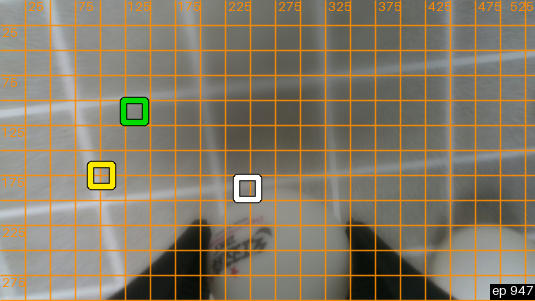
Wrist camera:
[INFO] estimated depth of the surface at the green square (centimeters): 14.9
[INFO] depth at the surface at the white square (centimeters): 15.9
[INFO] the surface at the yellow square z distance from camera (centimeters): 15.4
